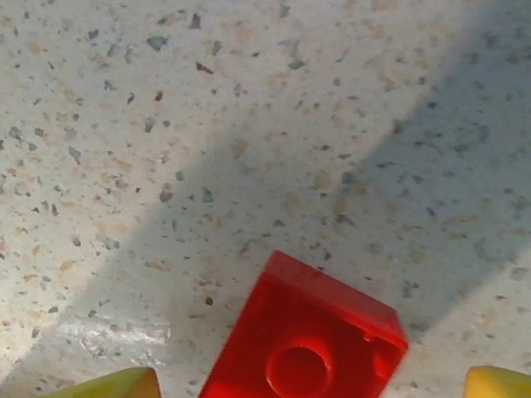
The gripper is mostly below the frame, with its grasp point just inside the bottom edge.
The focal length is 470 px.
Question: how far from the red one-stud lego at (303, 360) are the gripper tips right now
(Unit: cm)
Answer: 0.7

